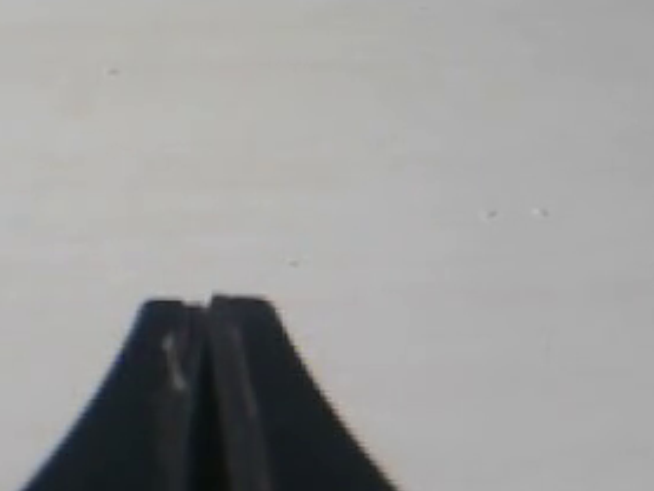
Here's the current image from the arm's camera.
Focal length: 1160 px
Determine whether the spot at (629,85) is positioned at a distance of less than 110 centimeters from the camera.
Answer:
Yes
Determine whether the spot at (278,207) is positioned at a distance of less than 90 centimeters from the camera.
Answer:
Yes
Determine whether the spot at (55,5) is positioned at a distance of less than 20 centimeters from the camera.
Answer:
No
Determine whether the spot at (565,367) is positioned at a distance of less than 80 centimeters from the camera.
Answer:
Yes
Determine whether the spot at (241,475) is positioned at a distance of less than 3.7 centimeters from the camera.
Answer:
No
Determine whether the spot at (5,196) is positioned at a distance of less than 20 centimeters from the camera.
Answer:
No
